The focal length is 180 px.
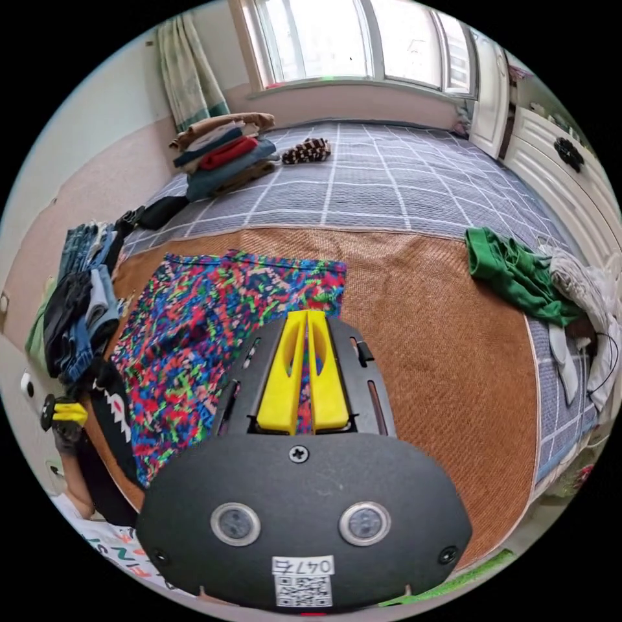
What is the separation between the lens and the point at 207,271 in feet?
1.153

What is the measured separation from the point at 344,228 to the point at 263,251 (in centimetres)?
17.8

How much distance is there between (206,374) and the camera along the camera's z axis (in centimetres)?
25.2

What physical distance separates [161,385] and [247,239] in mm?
351

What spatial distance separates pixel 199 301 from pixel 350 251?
30.7cm

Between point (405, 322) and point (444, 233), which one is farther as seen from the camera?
point (444, 233)

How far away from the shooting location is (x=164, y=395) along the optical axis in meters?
0.238

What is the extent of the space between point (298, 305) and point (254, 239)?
0.210 meters

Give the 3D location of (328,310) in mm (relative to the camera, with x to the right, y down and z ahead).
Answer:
(24, -10, 278)

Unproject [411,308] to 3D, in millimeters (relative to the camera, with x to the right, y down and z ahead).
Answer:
(155, -13, 264)

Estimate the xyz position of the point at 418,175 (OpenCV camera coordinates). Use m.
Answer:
(0.363, -0.483, 0.457)

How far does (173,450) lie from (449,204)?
2.725ft

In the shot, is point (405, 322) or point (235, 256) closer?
point (405, 322)

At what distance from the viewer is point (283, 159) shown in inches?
22.52

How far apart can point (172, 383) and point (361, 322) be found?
333 millimetres

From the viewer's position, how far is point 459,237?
31.5 centimetres

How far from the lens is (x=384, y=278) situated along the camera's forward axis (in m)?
0.294

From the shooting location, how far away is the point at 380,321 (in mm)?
262

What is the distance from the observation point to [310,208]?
1.346 ft

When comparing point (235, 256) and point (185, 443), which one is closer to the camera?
point (185, 443)

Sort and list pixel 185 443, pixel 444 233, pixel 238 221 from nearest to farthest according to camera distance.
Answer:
pixel 185 443 < pixel 444 233 < pixel 238 221

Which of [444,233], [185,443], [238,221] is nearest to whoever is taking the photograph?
[185,443]

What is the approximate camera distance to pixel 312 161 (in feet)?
1.886
